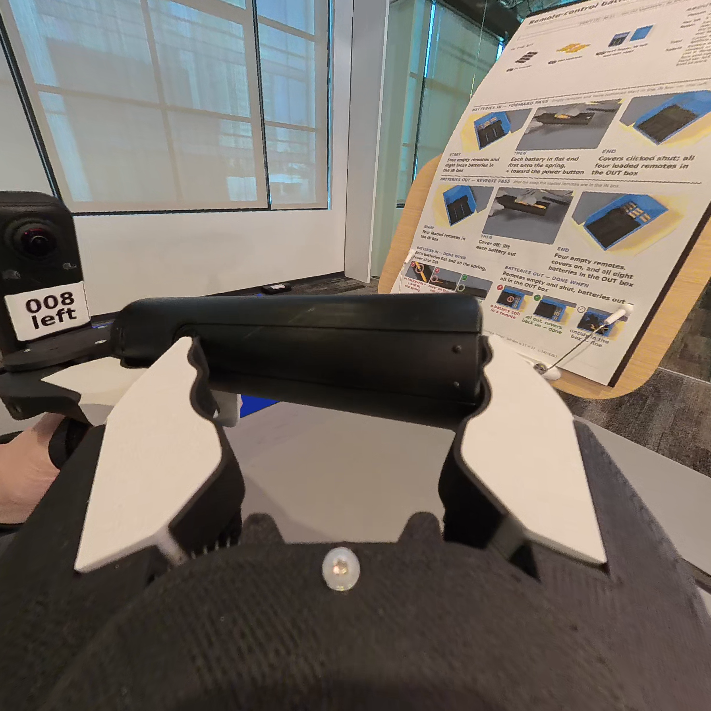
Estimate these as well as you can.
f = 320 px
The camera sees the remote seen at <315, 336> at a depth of 11.6 cm.
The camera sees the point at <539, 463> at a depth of 7.3 cm.
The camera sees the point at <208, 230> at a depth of 267.1 cm.
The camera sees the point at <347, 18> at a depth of 275.7 cm.
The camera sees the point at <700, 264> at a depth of 27.6 cm.
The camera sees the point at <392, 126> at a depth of 316.2 cm.
